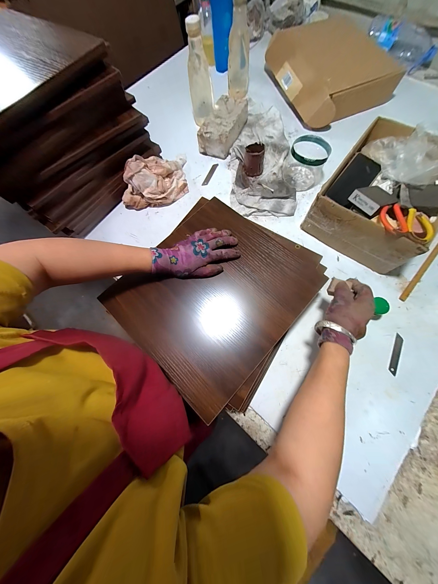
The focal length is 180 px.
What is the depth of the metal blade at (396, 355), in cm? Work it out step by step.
Opposite edges: (400, 335), (391, 374)
Physical span ≈ 9.4 cm
Span in pixels = √((400 - 391)² + (374 - 335)²) = 40 px
Depth = focal length × physical span / span in pixels = 180 × 9.4 / 40 = 42.3 cm
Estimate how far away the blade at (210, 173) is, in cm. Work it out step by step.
Opposite edges: (216, 163), (203, 186)
Physical span ≈ 8.8 cm
Span in pixels = √((216 - 203)² + (186 - 163)²) = 26 px
Depth = focal length × physical span / span in pixels = 180 × 8.8 / 26 = 60.9 cm
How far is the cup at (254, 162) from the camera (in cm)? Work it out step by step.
Opposite edges: (255, 142), (252, 177)
Physical span ≈ 11.0 cm
Span in pixels = √((255 - 252)² + (177 - 142)²) = 35 px
Depth = focal length × physical span / span in pixels = 180 × 11.0 / 35 = 56.6 cm
